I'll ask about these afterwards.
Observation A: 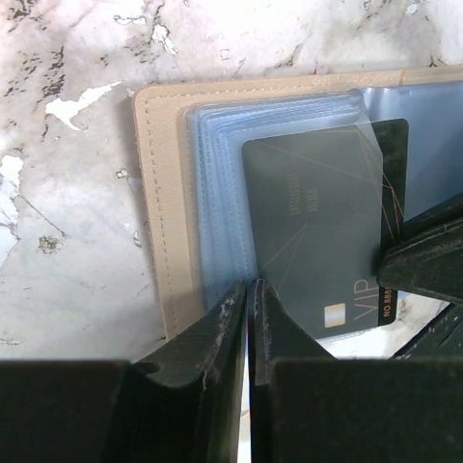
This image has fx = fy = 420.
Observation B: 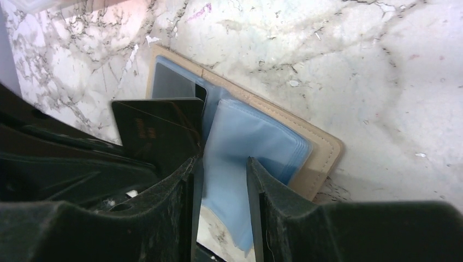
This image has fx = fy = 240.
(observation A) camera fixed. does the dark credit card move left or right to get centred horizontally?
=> left
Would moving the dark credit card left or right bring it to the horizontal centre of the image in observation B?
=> right
